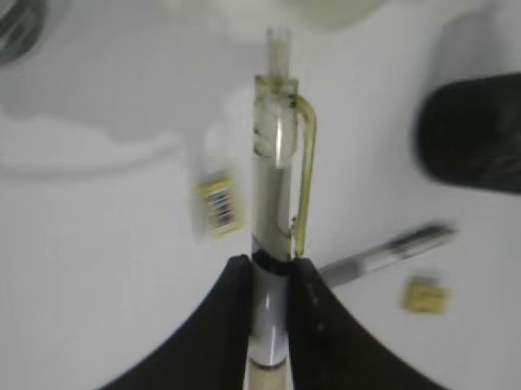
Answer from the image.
Set the gripper width for the small yellow eraser @ <427, 298>: how wide is it? Report lengths in centimeters.
Answer:
2.2 cm
longest dimension the small yellow eraser @ <427, 298>
Report lengths in centimeters.
Answer:
3.4 cm
If I'm looking through this camera, how far away is the small yellow eraser @ <427, 298>? Report lengths in centimeters.
Answer:
30.9 cm
